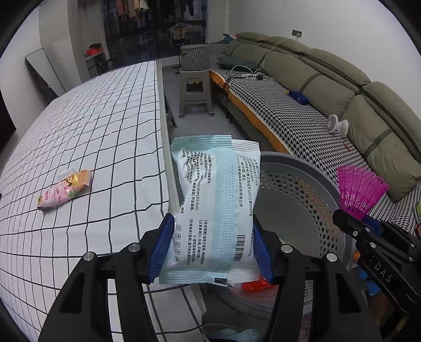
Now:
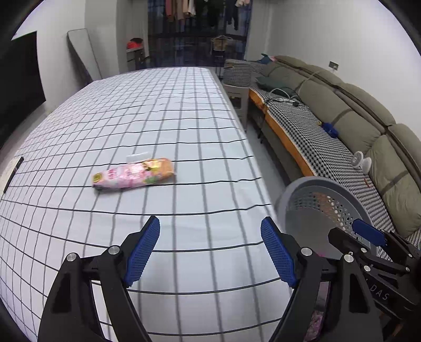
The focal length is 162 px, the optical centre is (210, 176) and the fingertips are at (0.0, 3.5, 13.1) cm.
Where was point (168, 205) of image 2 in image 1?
[85, 214]
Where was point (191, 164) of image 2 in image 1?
[105, 170]
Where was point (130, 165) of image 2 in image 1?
[58, 183]
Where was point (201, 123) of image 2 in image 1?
[124, 123]
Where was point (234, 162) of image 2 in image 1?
[142, 159]
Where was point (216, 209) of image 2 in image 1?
[118, 213]
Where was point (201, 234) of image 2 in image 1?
[105, 238]
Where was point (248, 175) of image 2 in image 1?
[154, 170]
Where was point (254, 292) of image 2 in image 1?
[151, 299]
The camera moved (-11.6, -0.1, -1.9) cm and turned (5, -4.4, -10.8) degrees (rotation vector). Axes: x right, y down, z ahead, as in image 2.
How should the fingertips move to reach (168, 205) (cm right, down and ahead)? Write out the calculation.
In image 1: (85, 214)
Lens distortion: too large to triangulate
Depth ≈ 19.5 cm
Right of the camera ≈ -5.3 cm
Down from the camera ≈ 3.7 cm
Offset = (right, down, depth) − fingertips = (-5.3, 3.7, 19.5) − (0.0, 3.5, 13.1) = (-5.3, 0.2, 6.4) cm
Between the fingers? no
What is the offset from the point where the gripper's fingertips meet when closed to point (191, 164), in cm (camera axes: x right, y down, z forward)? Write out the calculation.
In image 1: (105, 170)
Lens distortion: too large to triangulate
Depth ≈ 24.8 cm
Right of the camera = (x − centre x) × depth ÷ focal length = (191 − 210) × 24.8 ÷ 162 = -2.9 cm
Down from the camera = (y − centre y) × depth ÷ focal length = (164 − 176) × 24.8 ÷ 162 = -1.8 cm
Offset = (right, down, depth) − fingertips = (-2.9, -1.8, 24.8) − (0.0, 3.5, 13.1) = (-2.9, -5.3, 11.7) cm
Between the fingers? no
